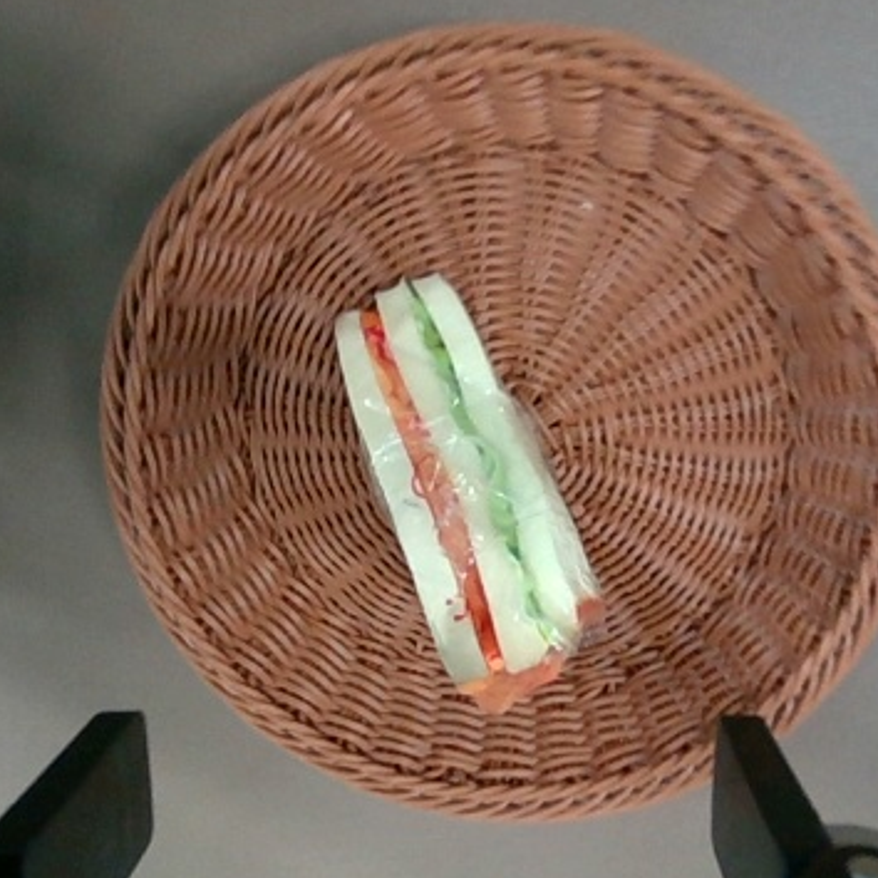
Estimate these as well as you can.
**Standing equally far from each, which of the sandwich at (465, 489) or the basket at (752, 259) would call for the shorter focal length to fill the shot?**
the basket

**If the camera can't move and both are equally far away, which of the sandwich at (465, 489) or the basket at (752, 259) would need a more wide-angle setting to fill the picture?**
the basket

